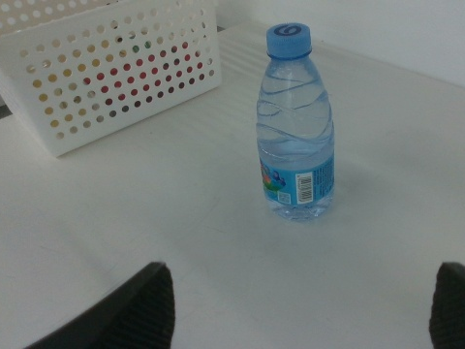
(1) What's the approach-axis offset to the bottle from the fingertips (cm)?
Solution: roughly 21.3 cm
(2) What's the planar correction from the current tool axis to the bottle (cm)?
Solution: 0.3 cm left and 0.5 cm up
